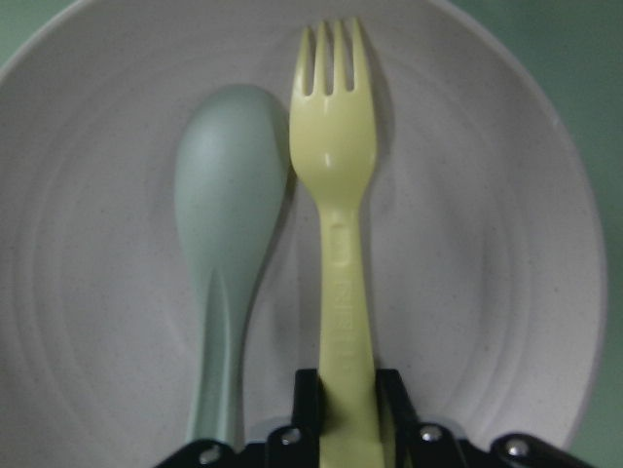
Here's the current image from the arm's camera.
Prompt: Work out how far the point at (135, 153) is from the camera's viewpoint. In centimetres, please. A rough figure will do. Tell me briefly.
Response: About 15 centimeters.

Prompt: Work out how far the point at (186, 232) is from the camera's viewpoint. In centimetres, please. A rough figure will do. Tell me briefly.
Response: About 14 centimeters.

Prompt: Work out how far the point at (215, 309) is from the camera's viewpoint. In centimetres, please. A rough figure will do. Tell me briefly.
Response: About 15 centimeters.

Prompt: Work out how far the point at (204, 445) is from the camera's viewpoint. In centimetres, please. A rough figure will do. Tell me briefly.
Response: About 11 centimeters.

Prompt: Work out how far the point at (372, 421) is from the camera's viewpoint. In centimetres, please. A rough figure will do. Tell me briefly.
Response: About 14 centimeters.

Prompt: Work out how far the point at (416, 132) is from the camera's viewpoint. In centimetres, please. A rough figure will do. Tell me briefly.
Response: About 15 centimeters.

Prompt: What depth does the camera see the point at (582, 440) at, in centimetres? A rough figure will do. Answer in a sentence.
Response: I'd say 16 centimeters.

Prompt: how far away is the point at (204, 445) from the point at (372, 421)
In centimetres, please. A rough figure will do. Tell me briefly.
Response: Best guess: 6 centimeters.

